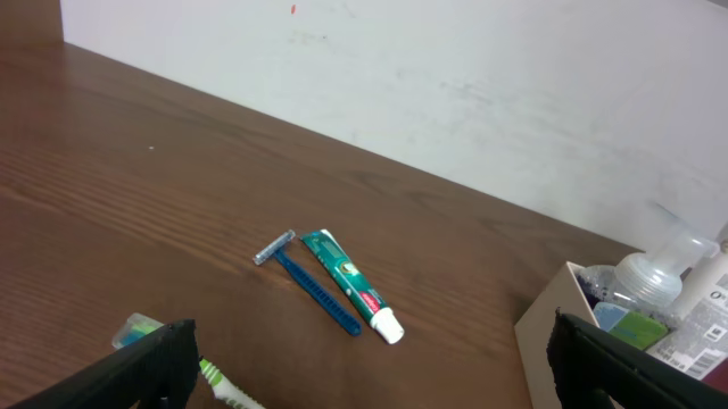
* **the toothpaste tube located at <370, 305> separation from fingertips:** 22 cm
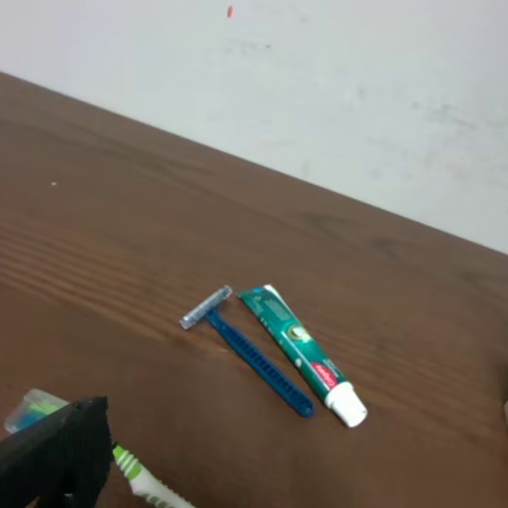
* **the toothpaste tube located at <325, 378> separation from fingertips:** 22 cm
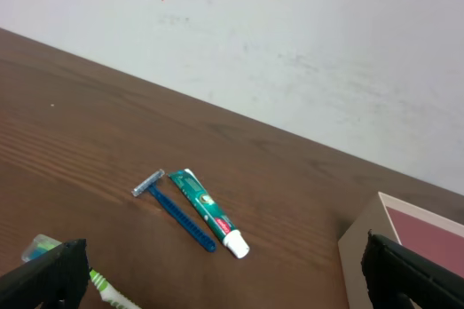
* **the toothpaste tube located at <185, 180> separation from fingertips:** 27 cm
